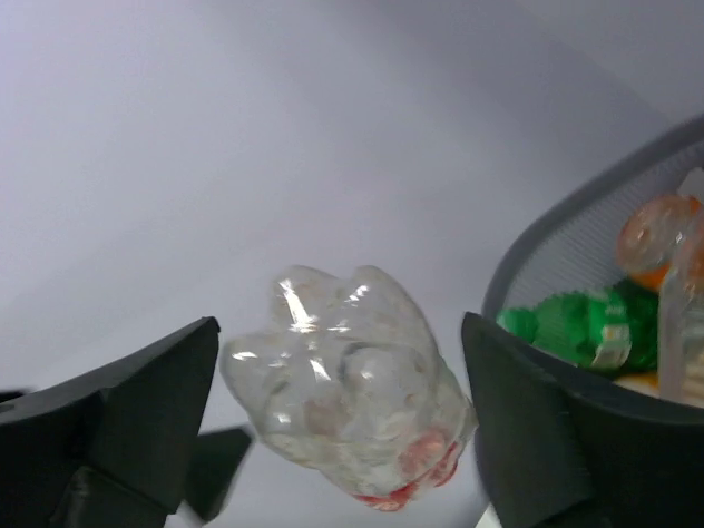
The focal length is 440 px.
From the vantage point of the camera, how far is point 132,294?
1.695 ft

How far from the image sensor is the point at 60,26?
17.21 inches

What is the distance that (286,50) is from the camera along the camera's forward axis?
0.503m

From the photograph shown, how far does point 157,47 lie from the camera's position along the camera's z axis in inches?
18.41

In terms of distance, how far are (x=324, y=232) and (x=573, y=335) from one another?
32.0cm

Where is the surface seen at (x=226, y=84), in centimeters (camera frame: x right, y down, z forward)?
(-14.2, -20.3, 49.8)

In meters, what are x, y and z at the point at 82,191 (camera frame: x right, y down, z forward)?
(-0.292, -0.079, 0.476)

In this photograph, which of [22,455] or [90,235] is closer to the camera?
[22,455]

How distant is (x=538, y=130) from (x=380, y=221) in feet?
0.796

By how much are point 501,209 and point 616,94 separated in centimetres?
21.6

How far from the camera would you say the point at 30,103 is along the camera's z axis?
1.460ft

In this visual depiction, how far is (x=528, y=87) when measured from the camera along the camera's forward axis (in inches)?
22.17

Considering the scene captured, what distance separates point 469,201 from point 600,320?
11.39 inches

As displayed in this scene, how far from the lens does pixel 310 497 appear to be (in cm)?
65.2

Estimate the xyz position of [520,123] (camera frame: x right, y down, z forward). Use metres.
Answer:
(0.221, -0.184, 0.573)

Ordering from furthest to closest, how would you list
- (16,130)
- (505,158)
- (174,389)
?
(505,158), (16,130), (174,389)

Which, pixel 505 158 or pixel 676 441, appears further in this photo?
pixel 505 158

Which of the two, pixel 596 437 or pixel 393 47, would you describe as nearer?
pixel 596 437

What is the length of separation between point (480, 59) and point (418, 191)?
178mm

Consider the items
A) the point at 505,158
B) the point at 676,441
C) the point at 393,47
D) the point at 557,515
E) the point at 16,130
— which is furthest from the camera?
the point at 505,158

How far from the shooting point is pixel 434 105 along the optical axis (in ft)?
1.799

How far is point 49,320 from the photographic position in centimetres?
50.6

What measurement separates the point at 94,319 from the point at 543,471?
54.8 centimetres
